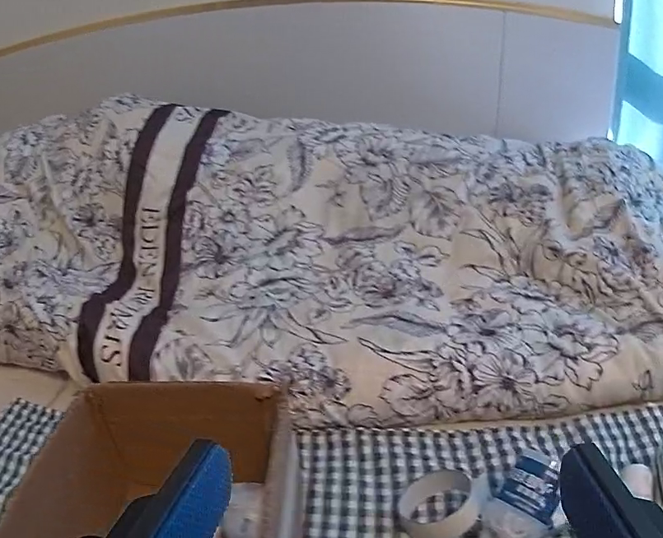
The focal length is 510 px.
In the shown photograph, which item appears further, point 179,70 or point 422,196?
point 179,70

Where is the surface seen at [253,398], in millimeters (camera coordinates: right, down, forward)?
(-76, 121, 467)

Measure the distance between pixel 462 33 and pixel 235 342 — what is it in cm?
97.8

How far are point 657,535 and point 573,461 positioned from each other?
3.3 cm

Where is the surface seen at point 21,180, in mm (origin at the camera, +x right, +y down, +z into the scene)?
(-610, -183, 853)

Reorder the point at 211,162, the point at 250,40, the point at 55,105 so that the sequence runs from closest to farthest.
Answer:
1. the point at 211,162
2. the point at 250,40
3. the point at 55,105

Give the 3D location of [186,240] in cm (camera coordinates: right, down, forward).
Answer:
(-24.6, -5.0, 83.8)

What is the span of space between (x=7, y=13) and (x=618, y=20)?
1.815 m

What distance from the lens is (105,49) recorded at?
126.0 centimetres

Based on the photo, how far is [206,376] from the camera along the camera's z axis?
2.010ft

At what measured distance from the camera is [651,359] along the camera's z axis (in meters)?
0.560

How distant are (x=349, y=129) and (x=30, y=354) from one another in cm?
69.1

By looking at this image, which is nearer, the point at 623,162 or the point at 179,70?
the point at 623,162

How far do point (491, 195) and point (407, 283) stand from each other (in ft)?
0.741

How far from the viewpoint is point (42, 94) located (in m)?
1.317

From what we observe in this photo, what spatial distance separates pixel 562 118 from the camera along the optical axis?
1229mm

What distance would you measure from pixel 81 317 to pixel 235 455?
317 mm

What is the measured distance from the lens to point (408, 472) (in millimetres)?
534

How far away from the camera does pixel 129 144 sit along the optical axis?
2.841 feet

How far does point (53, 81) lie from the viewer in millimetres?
1301

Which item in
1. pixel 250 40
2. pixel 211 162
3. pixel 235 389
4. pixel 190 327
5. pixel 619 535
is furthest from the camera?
pixel 250 40

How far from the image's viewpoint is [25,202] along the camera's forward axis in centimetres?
84.5

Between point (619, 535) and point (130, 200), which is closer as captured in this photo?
point (619, 535)
